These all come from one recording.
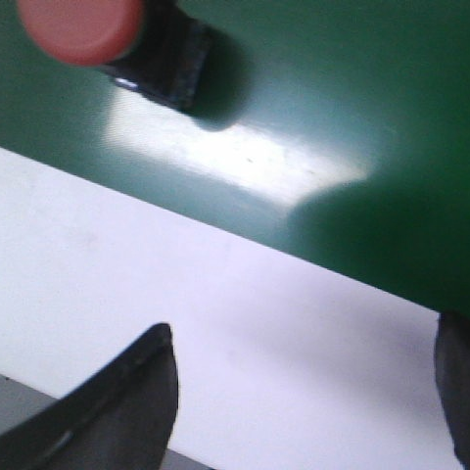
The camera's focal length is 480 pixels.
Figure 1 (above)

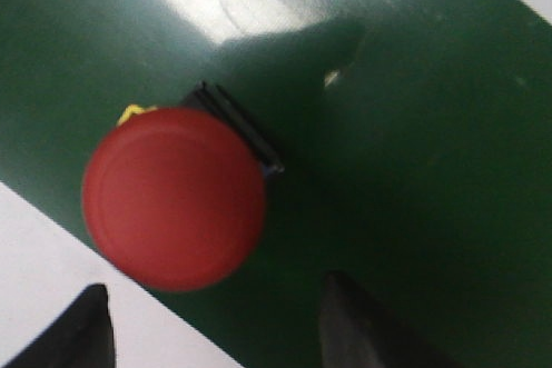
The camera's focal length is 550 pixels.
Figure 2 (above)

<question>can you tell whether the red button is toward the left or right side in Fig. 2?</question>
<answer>Left.</answer>
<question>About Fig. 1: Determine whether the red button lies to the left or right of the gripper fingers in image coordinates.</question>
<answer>Left.</answer>
